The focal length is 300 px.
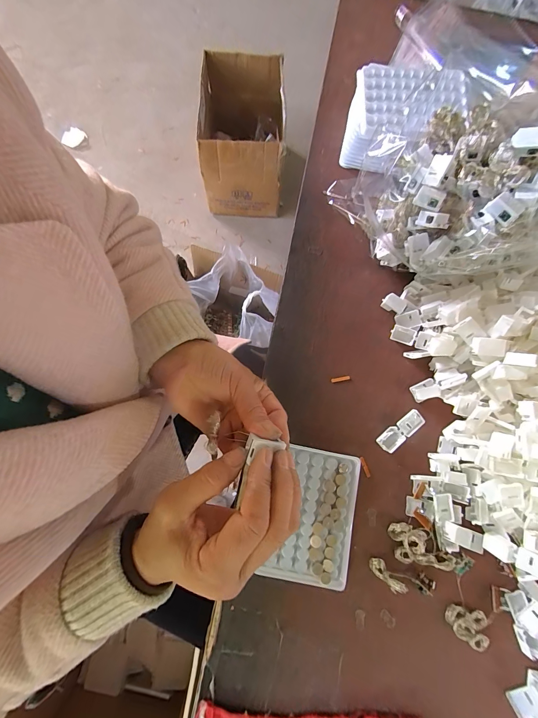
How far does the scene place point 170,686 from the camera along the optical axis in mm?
785

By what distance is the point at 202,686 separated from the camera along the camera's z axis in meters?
0.28

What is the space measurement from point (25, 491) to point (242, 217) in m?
1.20

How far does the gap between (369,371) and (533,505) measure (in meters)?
0.20

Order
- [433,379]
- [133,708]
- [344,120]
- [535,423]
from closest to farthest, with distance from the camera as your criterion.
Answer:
[535,423]
[433,379]
[344,120]
[133,708]

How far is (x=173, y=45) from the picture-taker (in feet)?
4.25

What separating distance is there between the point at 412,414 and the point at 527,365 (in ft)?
0.37

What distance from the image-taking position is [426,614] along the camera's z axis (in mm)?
305

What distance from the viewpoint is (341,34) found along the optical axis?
458 mm

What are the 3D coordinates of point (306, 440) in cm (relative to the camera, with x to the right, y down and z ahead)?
(4.2, 9.0, 32.9)

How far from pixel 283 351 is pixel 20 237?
25.4 centimetres

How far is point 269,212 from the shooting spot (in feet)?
3.78

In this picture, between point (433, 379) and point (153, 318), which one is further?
point (433, 379)

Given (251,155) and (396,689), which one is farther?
(251,155)

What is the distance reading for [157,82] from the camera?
4.159 feet

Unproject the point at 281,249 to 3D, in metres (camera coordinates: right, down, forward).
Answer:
(0.050, -0.423, 1.158)

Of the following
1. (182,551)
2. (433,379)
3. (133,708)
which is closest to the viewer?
(182,551)

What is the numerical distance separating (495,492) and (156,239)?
44.1 centimetres

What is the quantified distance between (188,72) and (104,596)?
169.5 centimetres

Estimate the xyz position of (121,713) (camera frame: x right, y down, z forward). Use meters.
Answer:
(-0.358, 0.859, 0.724)

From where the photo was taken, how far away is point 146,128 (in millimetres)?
1291

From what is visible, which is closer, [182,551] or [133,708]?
[182,551]

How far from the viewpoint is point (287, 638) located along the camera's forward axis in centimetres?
29.3
